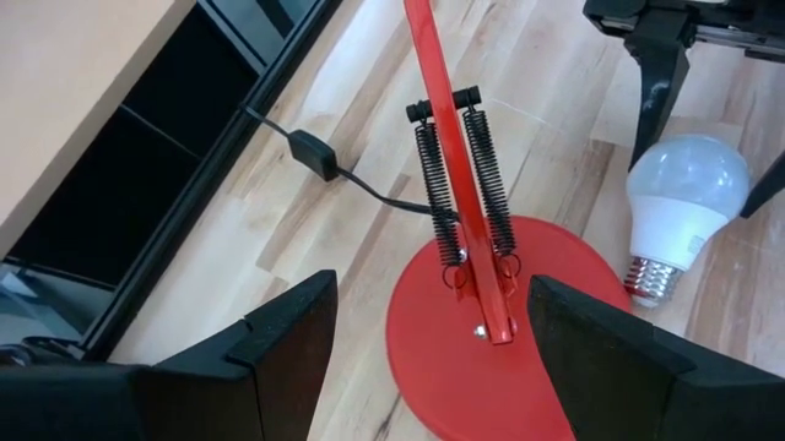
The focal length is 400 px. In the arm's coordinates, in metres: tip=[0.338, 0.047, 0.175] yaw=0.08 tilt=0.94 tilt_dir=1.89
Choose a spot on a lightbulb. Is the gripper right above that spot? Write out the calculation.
Lightbulb: pixel (688, 181)
Going straight down, the gripper lands at: (490, 379)
Gap right in the picture ≈ 0.122 m
Gap up in the picture ≈ 0.091 m
Picture right, in the arm's axes = (cos(yaw), sin(yaw)) = (cos(0.08), sin(0.08)) = (0.997, 0.080)
Picture up, in the arm's axes = (-sin(yaw), cos(yaw)) = (-0.080, 0.997)
Move = gap right * picture right + gap up * picture up = 0.122 * (0.997, 0.080) + 0.091 * (-0.080, 0.997) = (0.114, 0.100) m
Target = tip + move = (0.338, 0.047) + (0.114, 0.100) = (0.452, 0.147) m
Length of the move = sqrt(0.114^2 + 0.100^2) = 0.152 m
Lined up (within 0.02 m)? 0.152 >= 0.02, so no
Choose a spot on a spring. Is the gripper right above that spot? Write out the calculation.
Spring: pixel (475, 120)
Going straight down, the gripper lands at: (490, 379)
Gap right in the picture ≈ 0.018 m (as if seen from straight overhead; perspective puts the point's pixel left of the landing spot)
Gap up in the picture ≈ 0.083 m
Picture right, in the arm's axes = (cos(yaw), sin(yaw)) = (cos(0.08), sin(0.08)) = (0.997, 0.080)
Picture up, in the arm's axes = (-sin(yaw), cos(yaw)) = (-0.080, 0.997)
Move = gap right * picture right + gap up * picture up = 0.018 * (0.997, 0.080) + 0.083 * (-0.080, 0.997) = (0.011, 0.084) m
Target = tip + move = (0.338, 0.047) + (0.011, 0.084) = (0.349, 0.131) m
Length of the move = sqrt(0.011^2 + 0.084^2) = 0.085 m
Lined up (within 0.02 m)? 0.085 >= 0.02, so no
